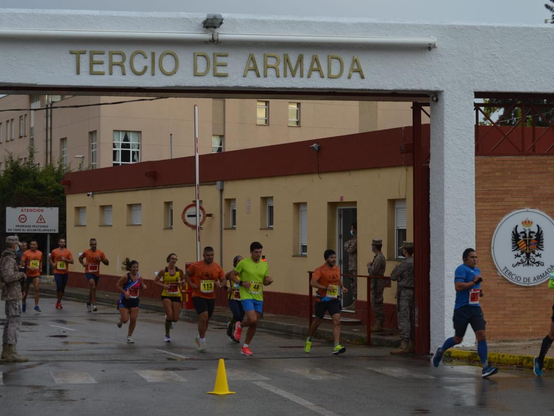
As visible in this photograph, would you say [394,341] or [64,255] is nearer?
[394,341]

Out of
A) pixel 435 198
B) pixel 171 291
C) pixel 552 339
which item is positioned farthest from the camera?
pixel 171 291

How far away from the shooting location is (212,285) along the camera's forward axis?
1706 centimetres

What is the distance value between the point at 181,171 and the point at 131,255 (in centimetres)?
523

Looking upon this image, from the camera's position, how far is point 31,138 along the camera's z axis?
6403 cm

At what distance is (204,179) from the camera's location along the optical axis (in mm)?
27982

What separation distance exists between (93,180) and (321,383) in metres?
25.6

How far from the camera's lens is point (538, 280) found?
1581 centimetres

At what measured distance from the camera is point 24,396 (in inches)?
427

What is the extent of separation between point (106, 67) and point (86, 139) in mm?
42268

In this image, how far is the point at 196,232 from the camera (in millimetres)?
26202

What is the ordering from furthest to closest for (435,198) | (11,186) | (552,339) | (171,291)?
(11,186), (171,291), (435,198), (552,339)

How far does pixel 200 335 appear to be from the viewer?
54.7 feet

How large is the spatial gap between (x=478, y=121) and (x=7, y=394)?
8847mm

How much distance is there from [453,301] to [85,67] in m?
6.64

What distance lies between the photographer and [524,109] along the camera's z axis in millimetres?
15933

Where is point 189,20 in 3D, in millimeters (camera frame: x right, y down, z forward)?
(-1322, -2815, 14894)

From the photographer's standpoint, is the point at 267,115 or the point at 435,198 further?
the point at 267,115

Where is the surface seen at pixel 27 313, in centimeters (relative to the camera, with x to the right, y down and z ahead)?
(-636, 269, 2532)

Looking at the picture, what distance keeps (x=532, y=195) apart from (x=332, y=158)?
6751 millimetres

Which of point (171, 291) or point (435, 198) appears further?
point (171, 291)

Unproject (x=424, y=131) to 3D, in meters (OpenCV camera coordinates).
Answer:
(2.77, -1.45, 18.57)

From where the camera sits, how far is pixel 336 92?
1562 cm
